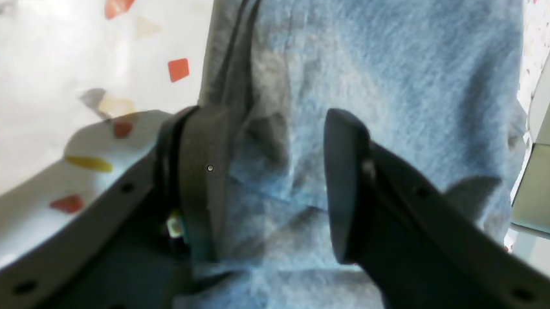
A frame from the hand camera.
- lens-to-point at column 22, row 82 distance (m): 0.097
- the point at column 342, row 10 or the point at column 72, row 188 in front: point at column 72, row 188
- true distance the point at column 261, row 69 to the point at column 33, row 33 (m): 0.076
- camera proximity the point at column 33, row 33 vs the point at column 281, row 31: point at column 33, row 33
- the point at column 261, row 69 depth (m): 0.143
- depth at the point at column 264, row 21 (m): 0.140
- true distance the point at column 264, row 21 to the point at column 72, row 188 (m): 0.091
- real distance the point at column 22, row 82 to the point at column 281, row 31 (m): 0.091
